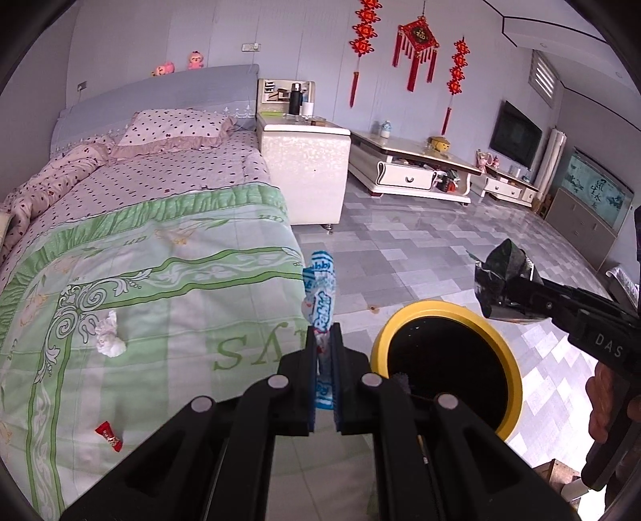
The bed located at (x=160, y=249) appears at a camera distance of 18 in.
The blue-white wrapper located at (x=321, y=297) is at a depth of 5 in.
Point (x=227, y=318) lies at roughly 14 in from the camera.
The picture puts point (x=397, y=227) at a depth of 64 in.
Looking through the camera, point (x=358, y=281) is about 46 in away.
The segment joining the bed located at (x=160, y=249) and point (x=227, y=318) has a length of 11 in.
